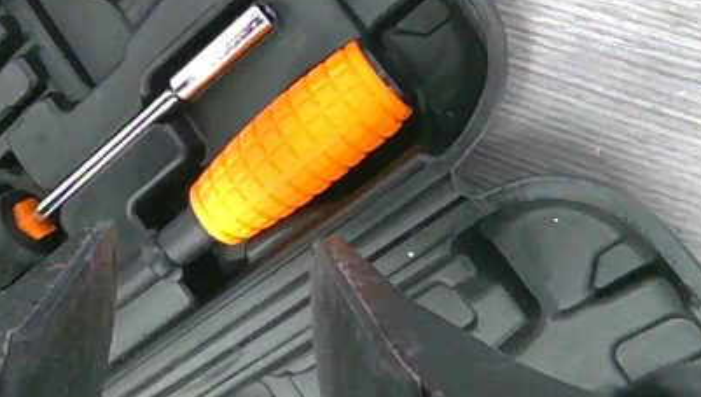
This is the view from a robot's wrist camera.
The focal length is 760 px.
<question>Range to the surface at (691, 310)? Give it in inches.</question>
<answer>That's 7.8 inches.</answer>
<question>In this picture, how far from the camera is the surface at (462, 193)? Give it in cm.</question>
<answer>Looks like 18.8 centimeters.</answer>
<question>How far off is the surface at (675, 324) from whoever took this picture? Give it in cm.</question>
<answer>That's 20.1 centimeters.</answer>
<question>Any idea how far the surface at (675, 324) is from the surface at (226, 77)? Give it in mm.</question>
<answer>About 130 millimeters apart.</answer>
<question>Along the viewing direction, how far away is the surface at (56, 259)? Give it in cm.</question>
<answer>The camera is 11.8 centimeters from the surface at (56, 259).</answer>
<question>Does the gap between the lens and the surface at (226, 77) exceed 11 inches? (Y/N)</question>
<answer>N</answer>
